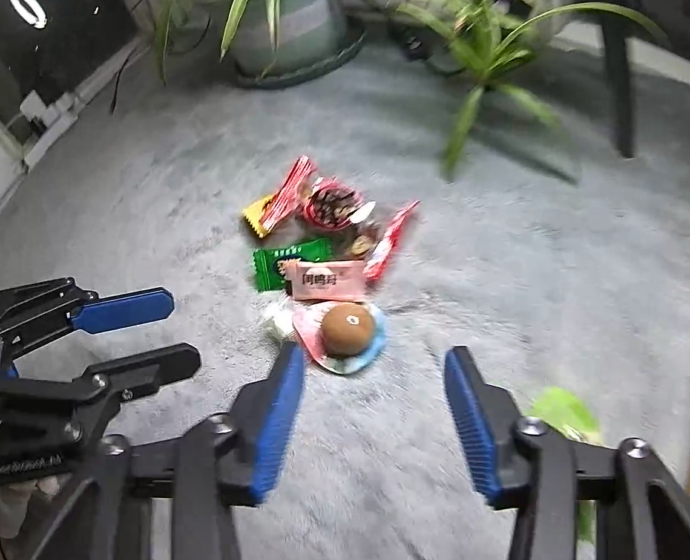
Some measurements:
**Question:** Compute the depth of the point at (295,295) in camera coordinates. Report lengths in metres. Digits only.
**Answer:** 0.215

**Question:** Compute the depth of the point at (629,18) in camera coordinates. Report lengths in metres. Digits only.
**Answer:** 0.125

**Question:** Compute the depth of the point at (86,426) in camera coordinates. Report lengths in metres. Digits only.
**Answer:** 0.107

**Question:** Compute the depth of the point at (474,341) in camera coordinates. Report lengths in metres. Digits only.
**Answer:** 0.177

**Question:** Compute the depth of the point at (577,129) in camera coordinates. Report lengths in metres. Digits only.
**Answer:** 0.219

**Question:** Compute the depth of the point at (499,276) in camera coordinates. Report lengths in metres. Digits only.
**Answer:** 0.189

